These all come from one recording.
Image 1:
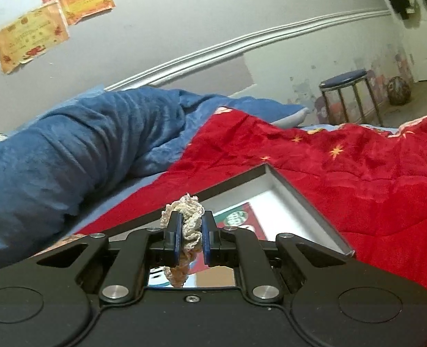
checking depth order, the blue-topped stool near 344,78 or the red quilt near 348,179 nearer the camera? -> the red quilt
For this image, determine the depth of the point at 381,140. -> 0.329 m
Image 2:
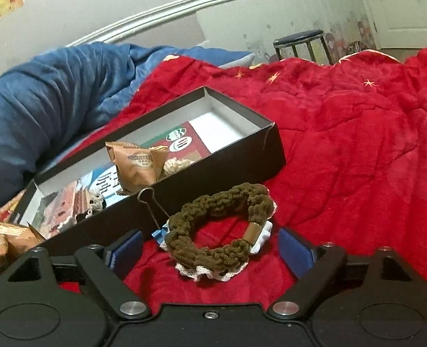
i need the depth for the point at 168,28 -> 1.166 m
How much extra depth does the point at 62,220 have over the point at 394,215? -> 0.163 m
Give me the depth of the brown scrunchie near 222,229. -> 0.170 m
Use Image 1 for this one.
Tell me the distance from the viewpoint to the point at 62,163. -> 0.544 m
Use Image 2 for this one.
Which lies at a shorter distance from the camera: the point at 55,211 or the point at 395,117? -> the point at 395,117
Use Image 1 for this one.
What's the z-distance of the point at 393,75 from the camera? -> 1.878 m
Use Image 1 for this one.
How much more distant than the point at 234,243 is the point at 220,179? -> 0.384 m
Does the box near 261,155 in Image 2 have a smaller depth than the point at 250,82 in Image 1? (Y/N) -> Y
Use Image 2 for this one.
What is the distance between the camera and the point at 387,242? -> 0.106 m
